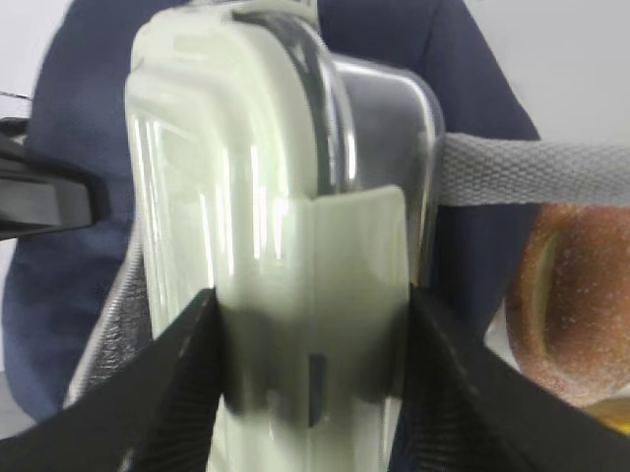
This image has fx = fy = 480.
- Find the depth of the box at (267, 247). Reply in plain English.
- 9.4 centimetres from the camera.
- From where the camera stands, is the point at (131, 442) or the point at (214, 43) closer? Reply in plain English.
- The nearer one is the point at (131, 442).
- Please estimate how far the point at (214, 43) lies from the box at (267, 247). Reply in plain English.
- I'd say 4.6 centimetres.
